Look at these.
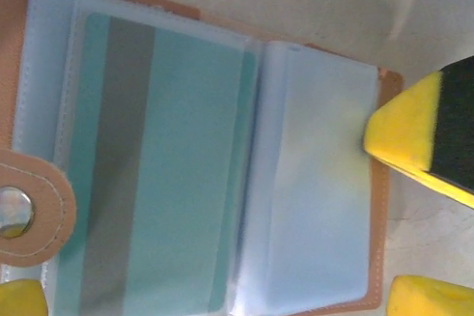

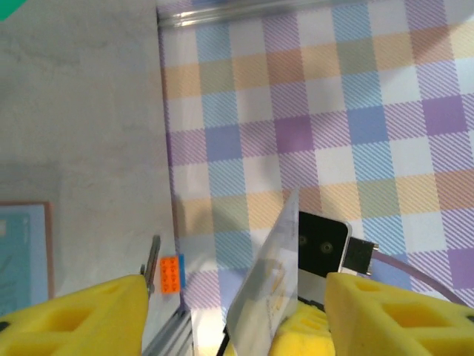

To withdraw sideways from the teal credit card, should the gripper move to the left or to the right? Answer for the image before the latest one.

right

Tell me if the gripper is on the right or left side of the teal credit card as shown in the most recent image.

right

